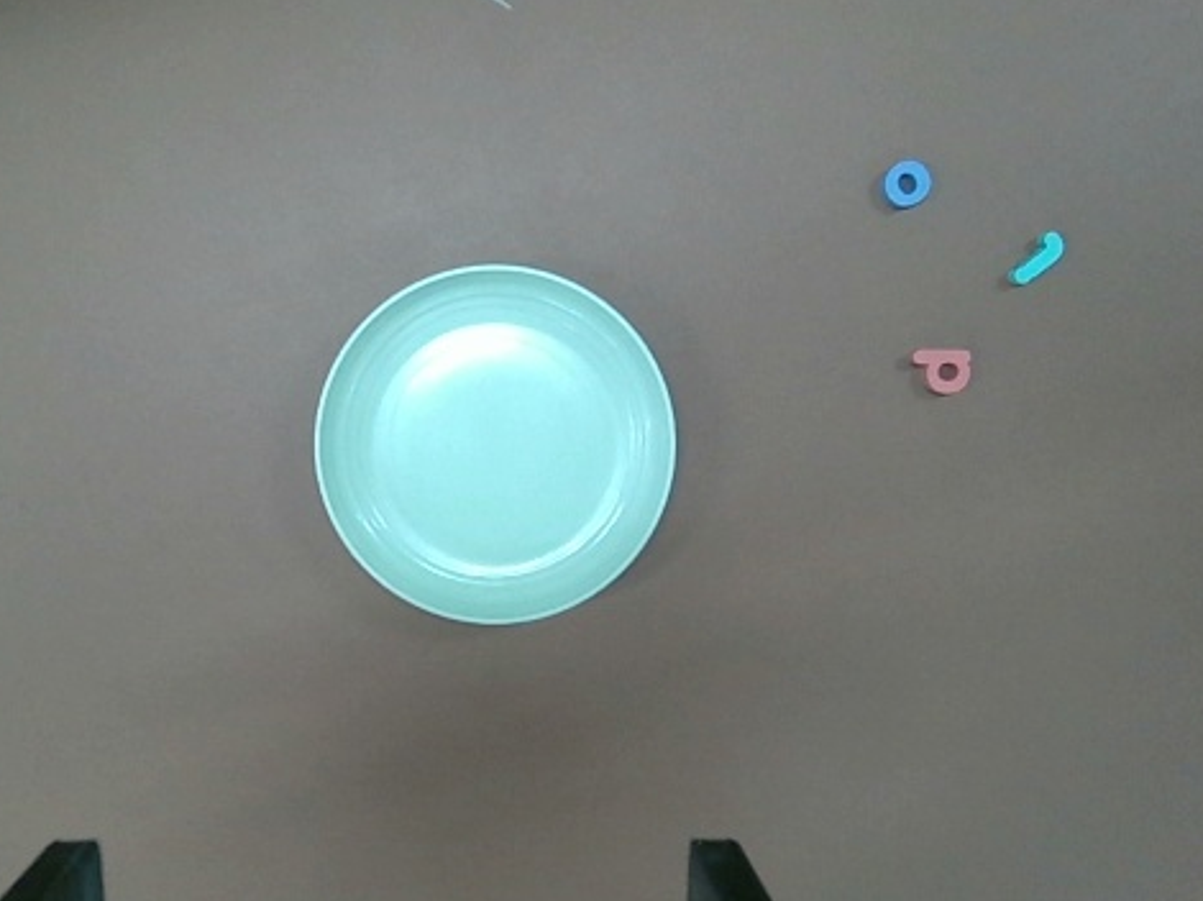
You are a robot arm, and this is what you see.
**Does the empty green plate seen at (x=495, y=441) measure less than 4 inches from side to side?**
no

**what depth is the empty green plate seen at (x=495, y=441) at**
The empty green plate seen at (x=495, y=441) sits about 56.2 centimeters away.

